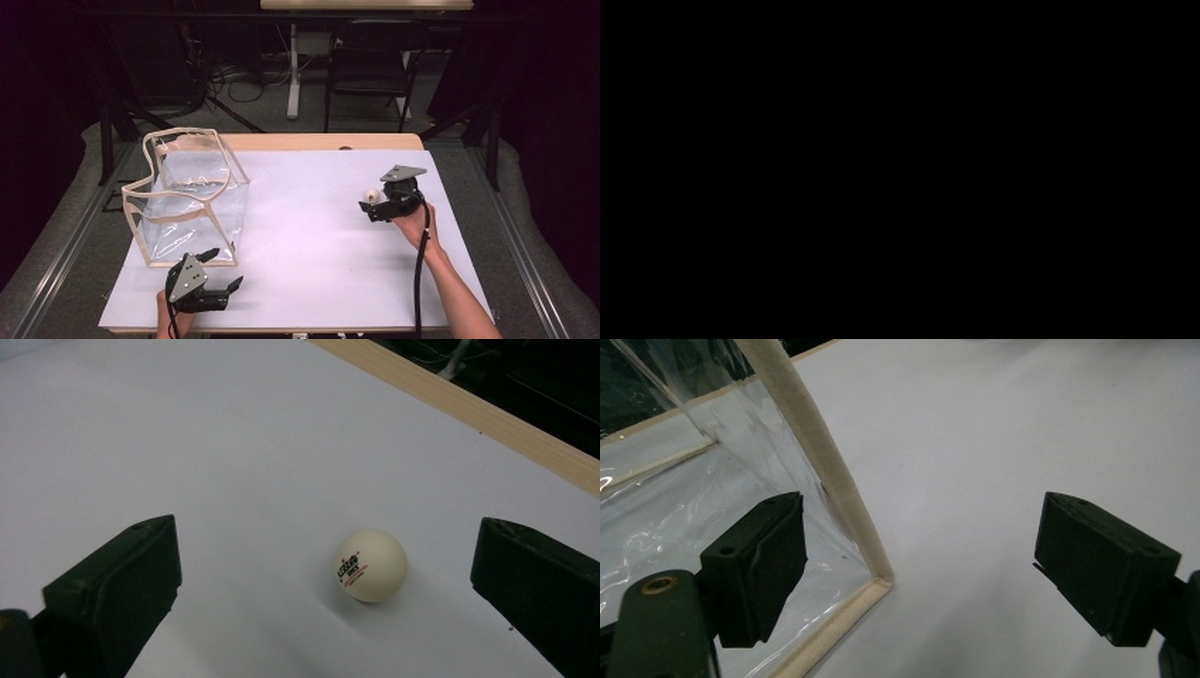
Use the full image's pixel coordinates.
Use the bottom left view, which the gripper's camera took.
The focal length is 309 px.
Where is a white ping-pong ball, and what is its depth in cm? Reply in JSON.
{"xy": [370, 567], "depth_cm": 15.2}
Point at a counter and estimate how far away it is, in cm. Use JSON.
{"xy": [453, 403], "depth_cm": 33.2}
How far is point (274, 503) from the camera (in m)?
0.21
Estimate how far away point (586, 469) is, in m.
0.30
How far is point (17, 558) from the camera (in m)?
0.17
